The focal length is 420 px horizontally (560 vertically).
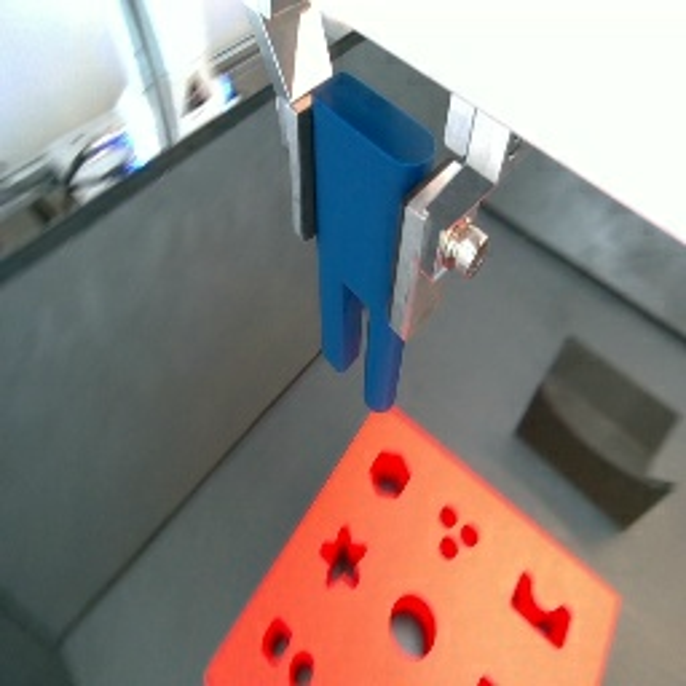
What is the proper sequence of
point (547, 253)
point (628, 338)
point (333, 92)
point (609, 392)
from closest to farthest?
point (333, 92)
point (609, 392)
point (628, 338)
point (547, 253)

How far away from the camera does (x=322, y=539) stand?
35.2cm

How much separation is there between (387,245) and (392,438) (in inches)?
11.09

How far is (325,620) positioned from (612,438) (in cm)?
33.3

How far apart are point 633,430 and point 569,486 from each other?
3.46 inches

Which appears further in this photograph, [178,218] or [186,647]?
[178,218]

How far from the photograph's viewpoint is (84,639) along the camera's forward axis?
1.191 feet

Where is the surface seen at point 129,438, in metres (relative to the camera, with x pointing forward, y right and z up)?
(0.387, -0.190, -0.064)

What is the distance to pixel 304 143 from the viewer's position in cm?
13.2

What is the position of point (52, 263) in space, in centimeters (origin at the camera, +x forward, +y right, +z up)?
(35.2, -23.9, 5.2)

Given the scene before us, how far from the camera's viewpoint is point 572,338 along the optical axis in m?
0.465

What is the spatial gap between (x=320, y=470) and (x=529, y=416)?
0.710 feet

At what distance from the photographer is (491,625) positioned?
32.0cm

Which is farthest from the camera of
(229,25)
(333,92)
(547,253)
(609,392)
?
(229,25)

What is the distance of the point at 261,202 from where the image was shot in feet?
1.488

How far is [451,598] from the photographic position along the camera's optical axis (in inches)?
12.95

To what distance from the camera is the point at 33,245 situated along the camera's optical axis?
1.140 ft

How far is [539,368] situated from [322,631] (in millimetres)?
336

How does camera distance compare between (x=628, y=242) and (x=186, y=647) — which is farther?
(x=628, y=242)

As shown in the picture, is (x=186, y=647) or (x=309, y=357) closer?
(x=186, y=647)

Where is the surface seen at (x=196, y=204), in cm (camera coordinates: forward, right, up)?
(41.7, -13.7, 10.5)

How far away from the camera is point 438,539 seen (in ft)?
1.150

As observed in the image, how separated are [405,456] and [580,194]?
0.387m
